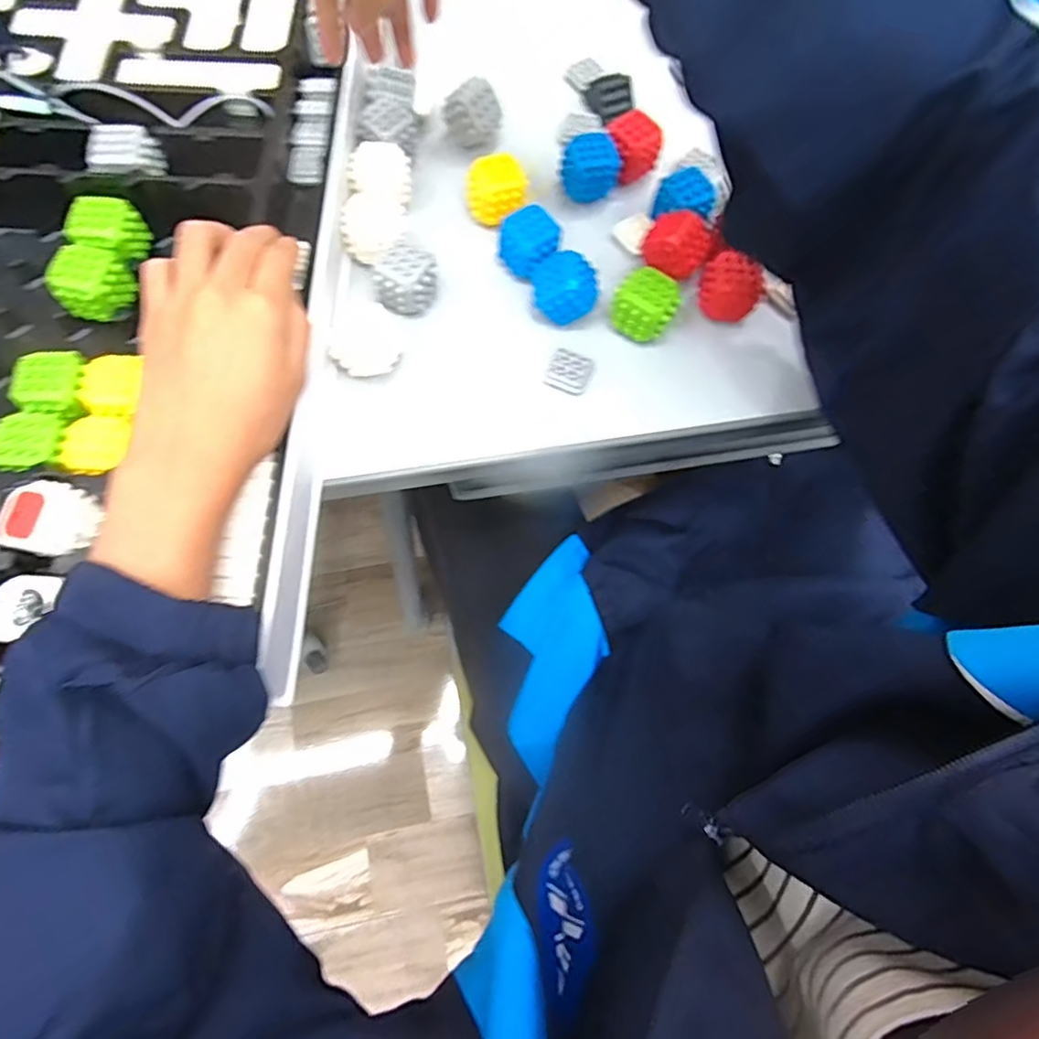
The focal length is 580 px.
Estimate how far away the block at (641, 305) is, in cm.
37.6
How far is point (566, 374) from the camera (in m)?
0.37
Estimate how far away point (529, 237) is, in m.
0.37
